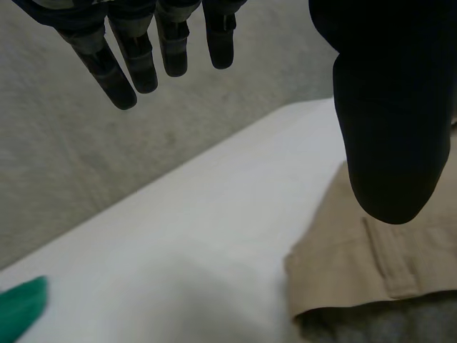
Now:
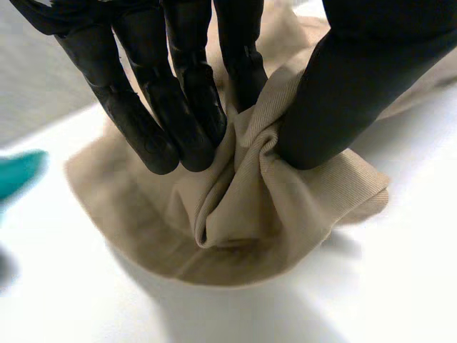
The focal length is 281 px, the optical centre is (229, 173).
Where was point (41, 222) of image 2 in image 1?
out of view
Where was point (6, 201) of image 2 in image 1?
out of view
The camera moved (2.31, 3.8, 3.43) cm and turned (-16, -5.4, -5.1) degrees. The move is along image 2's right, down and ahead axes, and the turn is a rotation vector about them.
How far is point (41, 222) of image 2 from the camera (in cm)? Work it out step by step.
Match in image 1: out of view, so can't triangulate
Depth by eye ≈ 25.4 cm
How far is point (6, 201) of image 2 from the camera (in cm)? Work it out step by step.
Match in image 1: out of view, so can't triangulate
Depth by eye ≈ 28.8 cm
